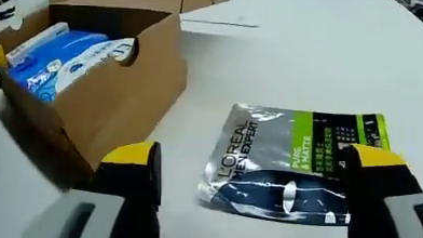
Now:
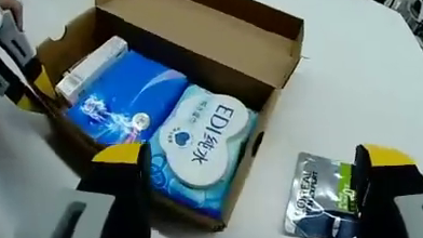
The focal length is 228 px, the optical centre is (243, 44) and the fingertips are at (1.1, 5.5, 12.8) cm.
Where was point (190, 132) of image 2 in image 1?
[84, 63]
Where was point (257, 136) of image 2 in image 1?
[134, 48]
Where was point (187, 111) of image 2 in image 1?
[91, 51]
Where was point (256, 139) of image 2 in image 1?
[132, 47]
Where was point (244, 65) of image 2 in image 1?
[150, 7]
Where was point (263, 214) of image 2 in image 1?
[182, 183]
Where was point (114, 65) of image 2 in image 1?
[54, 39]
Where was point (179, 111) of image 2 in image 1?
[85, 52]
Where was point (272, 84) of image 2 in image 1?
[168, 11]
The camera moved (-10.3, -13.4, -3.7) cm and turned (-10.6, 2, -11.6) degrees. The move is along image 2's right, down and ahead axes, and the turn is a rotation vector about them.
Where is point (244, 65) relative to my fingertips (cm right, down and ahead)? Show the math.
Same point in image 1: (150, 7)
Lens distortion: small
Without the rotation = (150, 7) rotated by (10.6, -2, 11.6) degrees = (149, -59)
Parallax in y = -59 - 65 = -124 px
Pixels from centre = -59 - 44 = -103 px
Depth = (focal length × move down - pixels from centre × move ahead) / parallax = (228 × (-13.4) - (-103) × (-3.7)) / (-124) = (-3055.2 - 381.1) / (-124) = -3436.3 / (-124) = 27.7 cm
Right of the camera = (x - centre x) × depth / focal length = (244 - 243) × 27.7 / 228 = 0.1 cm
Down from the camera = (y - centre y) × depth / focal length = (65 - 44) × 27.7 / 228 = 2.6 cm
From the fingertips = (right, down, depth) - fingertips = (0.1, 2.6, 27.7) - (1.1, 5.5, 12.8) = (-1.0, -2.9, 14.9) cm
Between the fingers? no
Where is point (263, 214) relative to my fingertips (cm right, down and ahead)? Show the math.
Same point in image 1: (182, 183)
Lens distortion: too large to triangulate
Depth ≈ 20.6 cm
Right of the camera ≈ 2.4 cm
Down from the camera ≈ 19.5 cm
From the fingertips = (right, down, depth) - fingertips = (2.4, 19.5, 20.6) - (1.1, 5.5, 12.8) = (1.3, 14.0, 7.8) cm
Between the fingers? no
